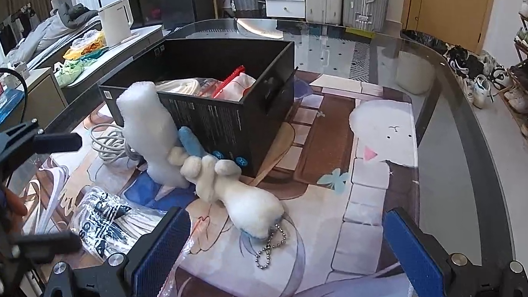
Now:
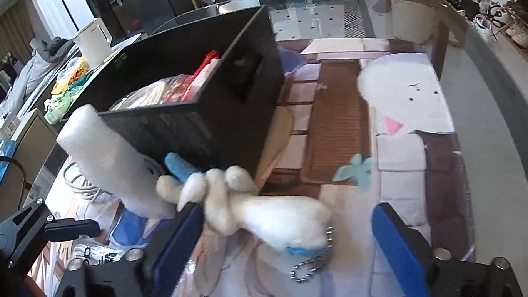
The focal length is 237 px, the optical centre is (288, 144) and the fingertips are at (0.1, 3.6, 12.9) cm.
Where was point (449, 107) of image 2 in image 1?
[418, 149]
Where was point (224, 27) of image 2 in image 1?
[258, 50]
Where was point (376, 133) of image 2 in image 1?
[355, 157]
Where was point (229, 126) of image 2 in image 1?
[254, 126]
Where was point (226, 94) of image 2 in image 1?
[257, 103]
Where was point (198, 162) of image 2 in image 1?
[221, 148]
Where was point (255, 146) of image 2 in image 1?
[264, 147]
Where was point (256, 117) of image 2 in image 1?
[268, 126]
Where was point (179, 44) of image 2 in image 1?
[215, 52]
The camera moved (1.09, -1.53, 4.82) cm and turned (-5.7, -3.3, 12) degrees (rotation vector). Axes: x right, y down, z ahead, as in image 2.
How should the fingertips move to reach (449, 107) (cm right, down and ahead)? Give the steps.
In image 1: (418, 149)
Lens distortion: too large to triangulate
Depth ≈ 15.3 cm
Right of the camera ≈ 12.7 cm
Down from the camera ≈ -2.9 cm
Offset = (right, down, depth) - fingertips = (12.7, -2.9, 15.3) - (0.1, 3.6, 12.9) = (12.6, -6.5, 2.4) cm
Is that point where the fingertips would close? no
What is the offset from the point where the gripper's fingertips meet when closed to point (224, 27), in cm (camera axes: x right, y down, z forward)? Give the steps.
In image 1: (258, 50)
Lens distortion: too large to triangulate
Depth ≈ 17.4 cm
Right of the camera ≈ -5.3 cm
Down from the camera ≈ -9.7 cm
Offset = (right, down, depth) - fingertips = (-5.3, -9.7, 17.4) - (0.1, 3.6, 12.9) = (-5.4, -13.3, 4.5) cm
Is that point where the fingertips would close? no
